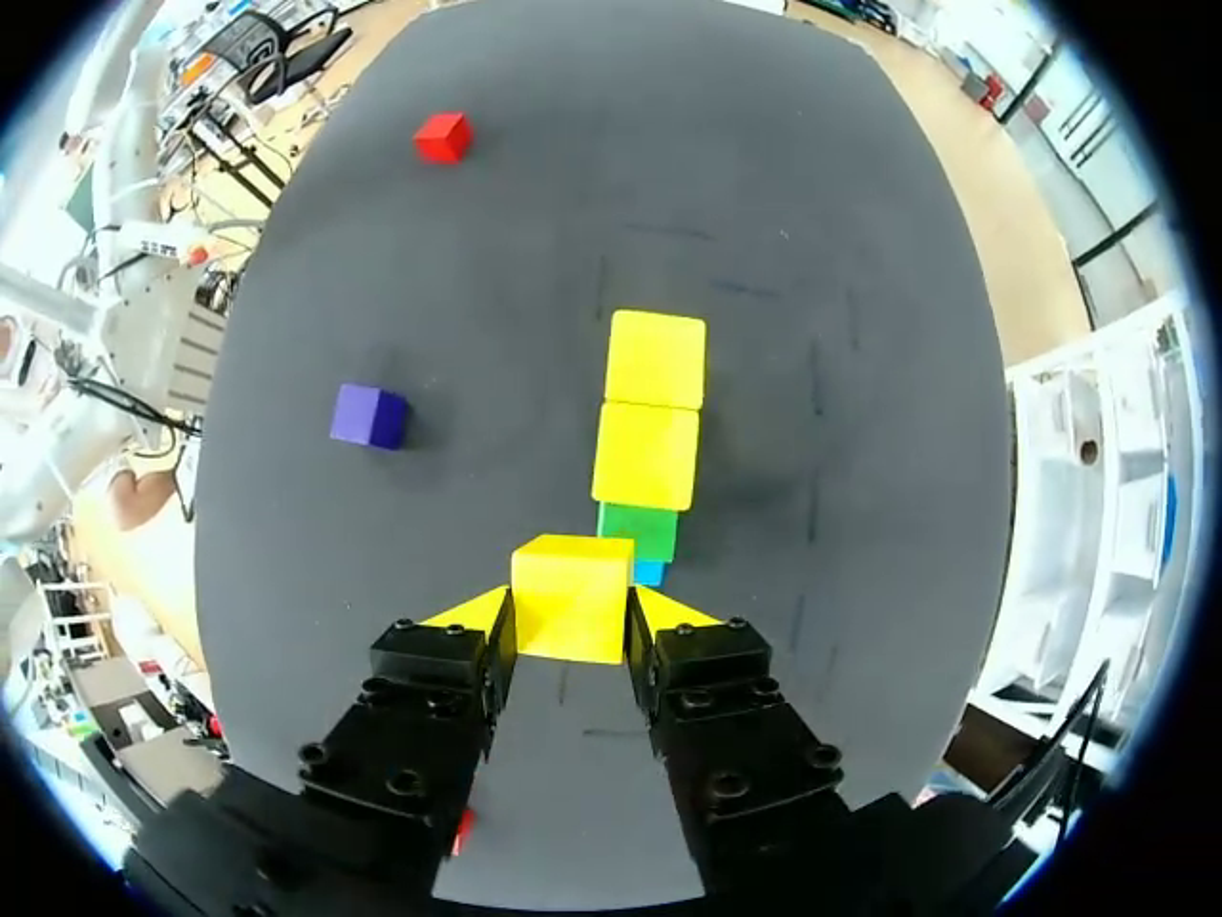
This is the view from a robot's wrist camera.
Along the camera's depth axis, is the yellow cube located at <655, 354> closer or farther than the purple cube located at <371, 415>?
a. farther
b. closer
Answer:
b
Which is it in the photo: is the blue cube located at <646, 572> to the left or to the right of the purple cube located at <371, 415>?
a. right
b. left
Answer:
a
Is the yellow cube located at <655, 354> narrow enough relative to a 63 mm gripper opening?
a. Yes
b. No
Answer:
a
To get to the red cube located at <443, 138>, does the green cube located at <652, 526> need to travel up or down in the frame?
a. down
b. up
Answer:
b
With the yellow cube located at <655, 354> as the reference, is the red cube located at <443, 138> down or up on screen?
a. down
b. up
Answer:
b
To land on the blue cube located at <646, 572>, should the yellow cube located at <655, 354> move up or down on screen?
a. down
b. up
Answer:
a
